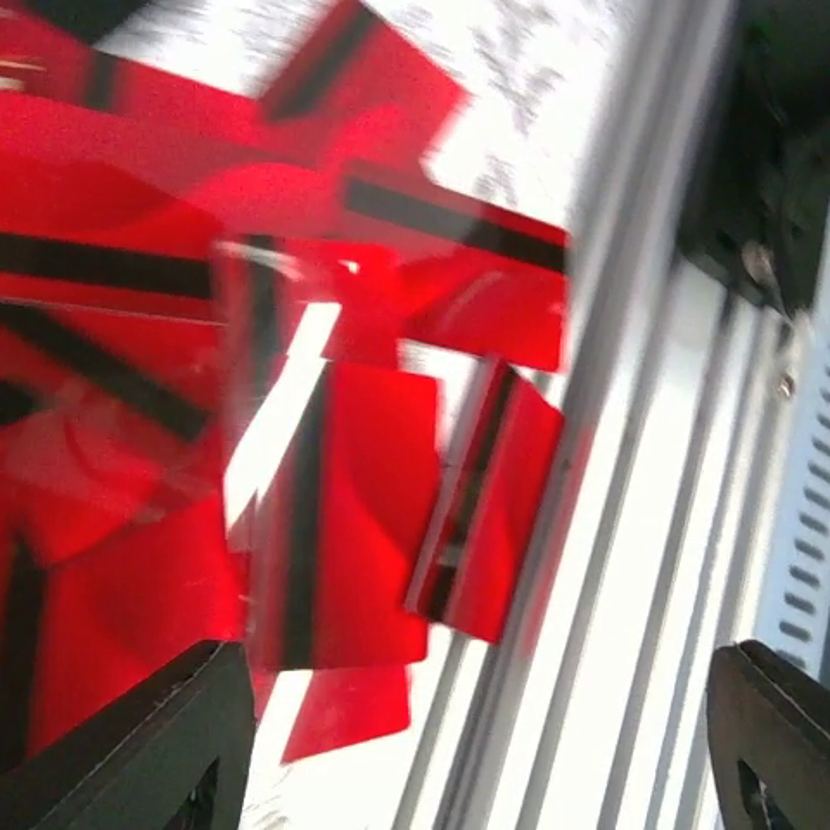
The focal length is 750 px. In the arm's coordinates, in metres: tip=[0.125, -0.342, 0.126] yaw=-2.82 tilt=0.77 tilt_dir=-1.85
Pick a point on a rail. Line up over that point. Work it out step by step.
Rail: at (670, 434)
Where the gripper would land: (274, 615)
Gap right in the picture: about 0.143 m
Gap up in the picture: about 0.057 m
Picture right, in the arm's axes = (cos(yaw), sin(yaw)) = (cos(-2.82), sin(-2.82)) = (-0.949, -0.316)
Picture up, in the arm's axes = (-sin(yaw), cos(yaw)) = (0.316, -0.949)
Move = gap right * picture right + gap up * picture up = 0.143 * (-0.949, -0.316) + 0.057 * (0.316, -0.949) = (-0.118, -0.099) m
Target = tip + move = (0.125, -0.342) + (-0.118, -0.099) = (0.007, -0.441) m
Length of the move = sqrt((-0.118)^2 + (-0.099)^2) = 0.154 m
Lined up already (within 0.02 m)? 0.154 >= 0.02, so no
